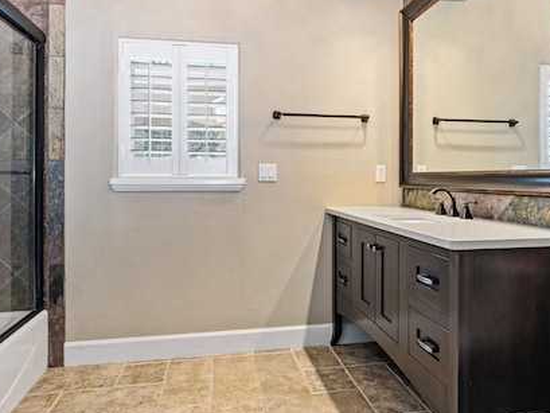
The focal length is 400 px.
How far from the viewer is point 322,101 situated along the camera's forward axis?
8.45ft

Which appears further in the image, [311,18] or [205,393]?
[311,18]

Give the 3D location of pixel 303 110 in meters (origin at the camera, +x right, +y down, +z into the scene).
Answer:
(0.18, -0.62, 2.56)

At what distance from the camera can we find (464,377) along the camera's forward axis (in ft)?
4.47

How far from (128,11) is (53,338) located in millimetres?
1965

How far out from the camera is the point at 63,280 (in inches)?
93.2

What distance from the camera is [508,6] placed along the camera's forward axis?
1.76 m

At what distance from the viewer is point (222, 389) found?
2107mm

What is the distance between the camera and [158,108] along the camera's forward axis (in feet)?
7.75

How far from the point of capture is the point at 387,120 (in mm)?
2669

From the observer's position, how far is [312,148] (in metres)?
2.58

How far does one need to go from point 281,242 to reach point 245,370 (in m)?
0.78

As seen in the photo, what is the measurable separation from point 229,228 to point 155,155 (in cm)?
63

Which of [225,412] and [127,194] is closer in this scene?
[225,412]

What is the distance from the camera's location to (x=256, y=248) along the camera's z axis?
2.56 meters

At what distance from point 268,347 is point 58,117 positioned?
6.17ft

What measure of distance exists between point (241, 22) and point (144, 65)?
655 millimetres

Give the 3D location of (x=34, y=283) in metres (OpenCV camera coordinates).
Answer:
(-1.37, 0.43, 2.31)

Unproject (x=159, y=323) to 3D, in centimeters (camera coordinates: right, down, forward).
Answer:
(-71, 71, 248)

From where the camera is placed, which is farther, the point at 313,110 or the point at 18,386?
the point at 313,110

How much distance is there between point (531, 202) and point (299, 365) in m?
1.51
